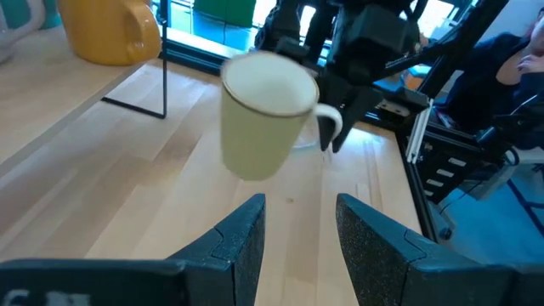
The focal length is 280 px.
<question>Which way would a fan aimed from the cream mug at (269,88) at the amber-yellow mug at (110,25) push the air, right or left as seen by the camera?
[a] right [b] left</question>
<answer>b</answer>
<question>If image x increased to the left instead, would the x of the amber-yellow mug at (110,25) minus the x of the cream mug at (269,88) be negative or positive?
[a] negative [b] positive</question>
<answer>b</answer>
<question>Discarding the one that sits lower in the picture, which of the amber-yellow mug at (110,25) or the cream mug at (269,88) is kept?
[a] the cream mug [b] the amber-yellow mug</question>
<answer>b</answer>
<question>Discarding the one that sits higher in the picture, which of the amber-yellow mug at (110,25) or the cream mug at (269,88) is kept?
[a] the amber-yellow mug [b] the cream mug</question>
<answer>b</answer>
